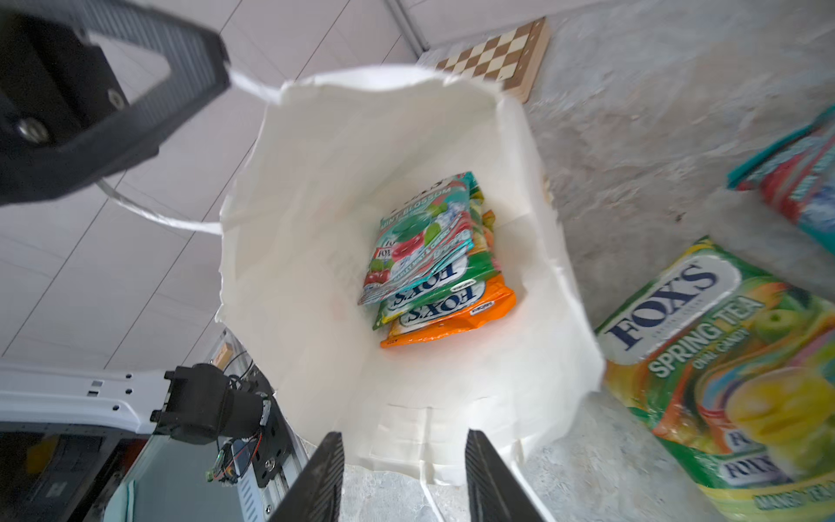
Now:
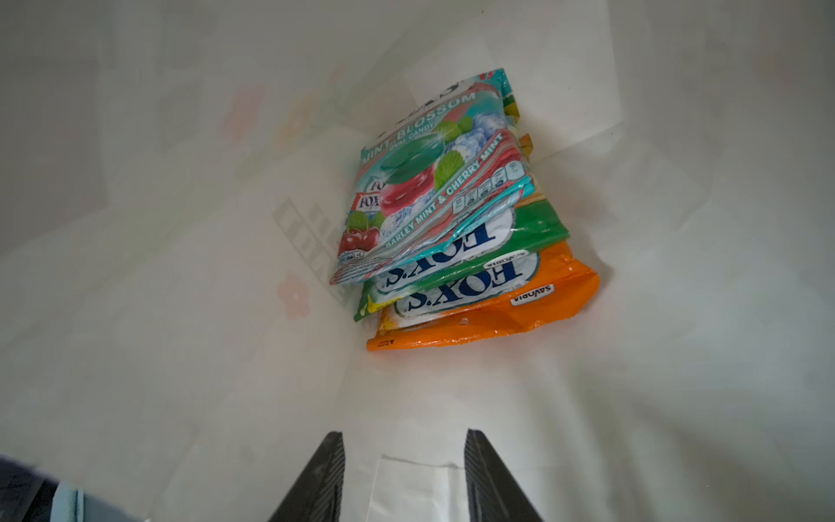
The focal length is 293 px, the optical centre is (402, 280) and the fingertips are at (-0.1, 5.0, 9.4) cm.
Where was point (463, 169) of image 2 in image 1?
[440, 233]
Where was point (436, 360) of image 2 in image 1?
[422, 350]
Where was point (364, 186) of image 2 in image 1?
[381, 243]
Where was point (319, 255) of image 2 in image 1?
[351, 286]
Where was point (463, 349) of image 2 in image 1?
[438, 342]
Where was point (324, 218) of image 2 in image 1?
[355, 263]
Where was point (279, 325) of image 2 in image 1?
[328, 326]
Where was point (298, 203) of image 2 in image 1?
[340, 254]
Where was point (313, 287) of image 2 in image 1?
[348, 305]
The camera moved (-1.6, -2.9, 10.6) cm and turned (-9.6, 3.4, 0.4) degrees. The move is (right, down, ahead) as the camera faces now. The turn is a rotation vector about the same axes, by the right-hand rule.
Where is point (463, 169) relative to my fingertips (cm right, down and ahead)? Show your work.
Same point in image 1: (440, 233)
Lens distortion: small
Corrected for the turn = (440, 233) rotated by (9.6, -3.4, -0.4) degrees = (423, 181)
Shift in x = 423 - 463 = -40 px
Pixels from centre = 423 - 402 = 21 px
Depth = (focal length * move right - pixels from centre * move ahead) / shift = (293 * (-1.6) - 21 * 10.6) / (-40) = (-468.8 - 222.6) / (-40) = -691.4 / (-40) = 17.3 cm
Right of the camera: about 3.6 cm
Down from the camera: about -6.1 cm
Offset = (right, down, depth) - fingertips = (3.6, -6.1, 17.3) - (-0.1, 5.0, 9.4) = (3.7, -11.1, 7.9) cm
Between the fingers? no
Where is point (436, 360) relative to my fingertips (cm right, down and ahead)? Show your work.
Same point in image 1: (422, 350)
Lens distortion: small
Corrected for the turn = (422, 350) rotated by (9.6, -3.4, -0.4) degrees = (405, 299)
Shift in y = 299 - 360 = -61 px
Pixels from centre = 299 - 280 = 19 px
Depth = (focal length * move down - pixels from centre * move ahead) / shift = (293 * (-2.9) - 19 * 10.6) / (-61) = (-849.7 - 201.4) / (-61) = -1051.1 / (-61) = 17.2 cm
Right of the camera: about 2.0 cm
Down from the camera: about 4.4 cm
Offset = (right, down, depth) - fingertips = (2.0, 4.4, 17.2) - (-0.1, 5.0, 9.4) = (2.1, -0.6, 7.8) cm
Between the fingers? no
